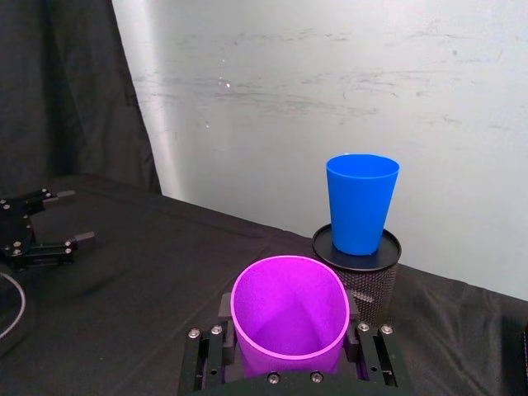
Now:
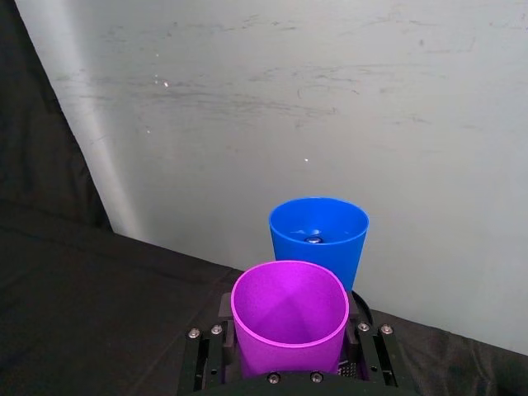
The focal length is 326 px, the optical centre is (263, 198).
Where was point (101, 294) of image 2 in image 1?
[178, 240]
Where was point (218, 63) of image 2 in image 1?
[275, 67]
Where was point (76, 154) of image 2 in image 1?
[145, 143]
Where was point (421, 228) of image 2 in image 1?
[449, 219]
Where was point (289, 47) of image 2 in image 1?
[338, 55]
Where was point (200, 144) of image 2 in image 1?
[252, 138]
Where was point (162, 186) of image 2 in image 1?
[214, 175]
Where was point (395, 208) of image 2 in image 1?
[426, 200]
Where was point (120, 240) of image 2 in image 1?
[189, 206]
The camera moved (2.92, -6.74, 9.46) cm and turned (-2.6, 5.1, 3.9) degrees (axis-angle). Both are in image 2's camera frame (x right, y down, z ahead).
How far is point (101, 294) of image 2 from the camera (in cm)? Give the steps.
Match in image 1: (178, 240)
Lens distortion: small
Without the rotation = (178, 240) rotated by (2.6, -5.1, -3.9) degrees = (149, 233)
Parallax in y = 233 - 294 = -61 px
Pixels from centre = 233 - 198 = 35 px
Depth = (focal length * move down - pixels from centre * move ahead) / parallax = (326 * (-6.74) - 35 * 9.46) / (-61) = (-2197.24 - 331.1) / (-61) = -2528.34 / (-61) = 41.4 cm
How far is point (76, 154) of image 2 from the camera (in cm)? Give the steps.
Match in image 1: (145, 143)
Lens distortion: small
Without the rotation = (145, 143) rotated by (2.6, -5.1, -3.9) degrees = (106, 135)
Parallax in x = 106 - 76 = 30 px
Pixels from centre = 106 - 263 = -157 px
Depth = (focal length * move right - pixels from centre * move ahead) / parallax = (326 * 2.92 - (-157) * 9.46) / 30 = (951.92 - (-1485.22)) / 30 = 2437.14 / 30 = 81.2 cm
